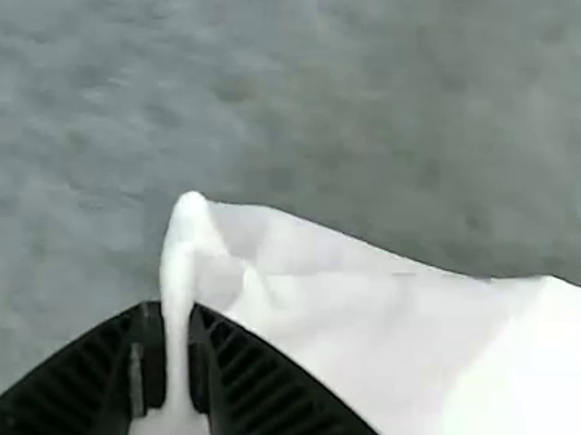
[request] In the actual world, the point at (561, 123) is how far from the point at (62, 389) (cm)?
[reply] Approximately 16.6 cm.
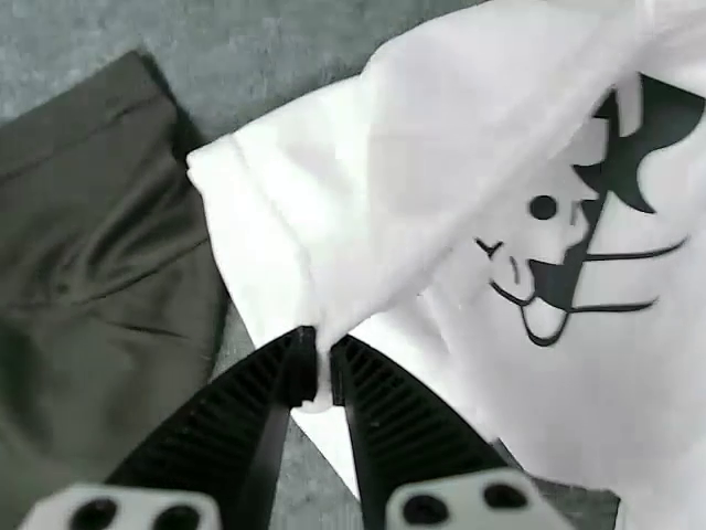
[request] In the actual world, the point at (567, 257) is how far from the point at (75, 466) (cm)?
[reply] Approximately 23.5 cm.
